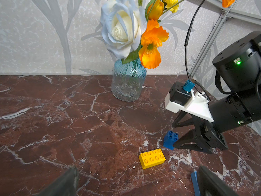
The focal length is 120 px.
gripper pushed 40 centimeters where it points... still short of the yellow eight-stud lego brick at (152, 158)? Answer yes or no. no
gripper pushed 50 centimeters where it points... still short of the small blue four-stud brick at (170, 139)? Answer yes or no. no
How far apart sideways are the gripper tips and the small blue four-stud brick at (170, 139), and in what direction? right 3.7 inches
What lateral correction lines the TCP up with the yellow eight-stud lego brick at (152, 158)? right 1.5 inches
